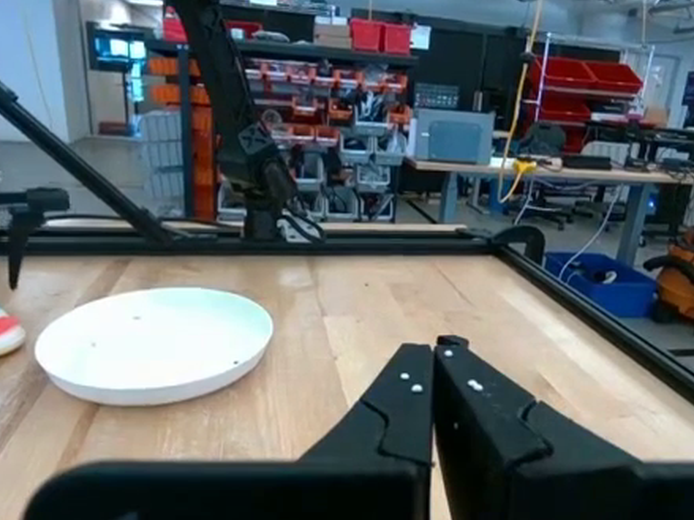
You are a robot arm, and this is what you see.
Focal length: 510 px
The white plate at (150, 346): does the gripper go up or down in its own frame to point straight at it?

down

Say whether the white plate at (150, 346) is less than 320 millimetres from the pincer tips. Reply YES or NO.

NO

